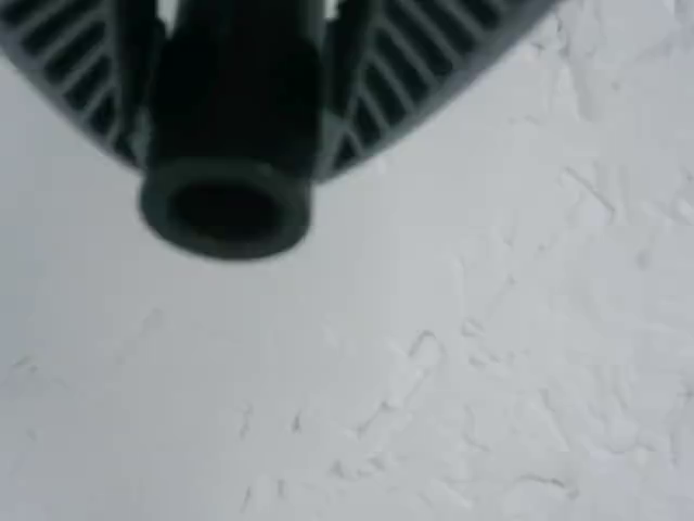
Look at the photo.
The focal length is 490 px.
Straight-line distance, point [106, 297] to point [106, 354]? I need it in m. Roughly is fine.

It's about 0.02 metres.

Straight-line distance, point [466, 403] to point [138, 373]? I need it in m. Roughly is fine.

It's about 0.13 metres.

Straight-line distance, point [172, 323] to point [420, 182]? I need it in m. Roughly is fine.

It's about 0.12 metres.

